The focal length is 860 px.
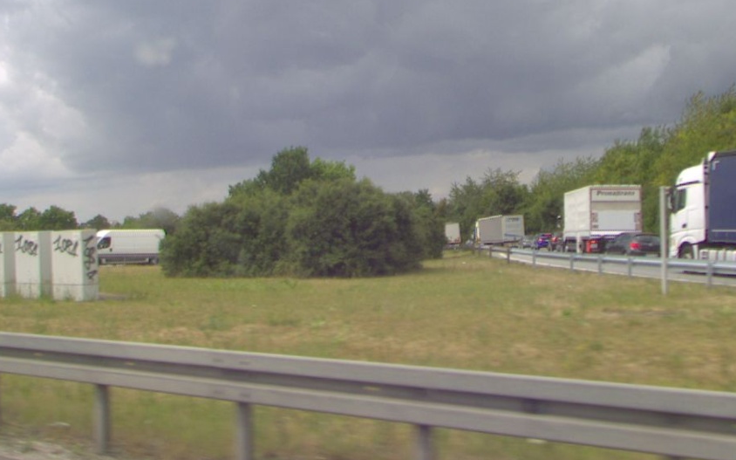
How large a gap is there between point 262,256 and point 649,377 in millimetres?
24314

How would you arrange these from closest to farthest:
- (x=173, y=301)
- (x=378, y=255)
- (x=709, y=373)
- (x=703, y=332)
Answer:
(x=709, y=373)
(x=703, y=332)
(x=173, y=301)
(x=378, y=255)

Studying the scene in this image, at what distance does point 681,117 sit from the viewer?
7460cm

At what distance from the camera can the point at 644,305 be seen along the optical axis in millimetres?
17995

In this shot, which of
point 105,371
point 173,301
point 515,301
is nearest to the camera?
point 105,371

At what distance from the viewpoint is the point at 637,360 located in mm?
10917

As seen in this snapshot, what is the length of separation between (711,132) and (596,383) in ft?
155

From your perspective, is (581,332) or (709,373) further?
(581,332)

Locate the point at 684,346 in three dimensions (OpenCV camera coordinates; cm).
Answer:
(426, 151, 1157)

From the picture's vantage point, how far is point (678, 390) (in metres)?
8.72

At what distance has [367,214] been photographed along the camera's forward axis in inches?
1207

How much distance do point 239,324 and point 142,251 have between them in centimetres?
4293

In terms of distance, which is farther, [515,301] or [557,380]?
[515,301]

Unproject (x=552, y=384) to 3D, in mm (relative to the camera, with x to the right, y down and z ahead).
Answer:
(1952, 1573, 9115)

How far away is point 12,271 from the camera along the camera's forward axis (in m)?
24.6

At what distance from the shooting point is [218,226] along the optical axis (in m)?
33.9

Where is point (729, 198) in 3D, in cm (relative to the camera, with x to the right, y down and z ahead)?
(1172, -98, 2791)

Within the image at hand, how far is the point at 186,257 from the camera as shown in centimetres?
3384

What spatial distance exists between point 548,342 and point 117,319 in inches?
339

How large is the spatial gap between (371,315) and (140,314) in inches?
194

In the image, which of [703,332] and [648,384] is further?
[703,332]

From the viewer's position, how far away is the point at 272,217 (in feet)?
111

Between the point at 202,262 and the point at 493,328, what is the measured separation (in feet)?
67.5
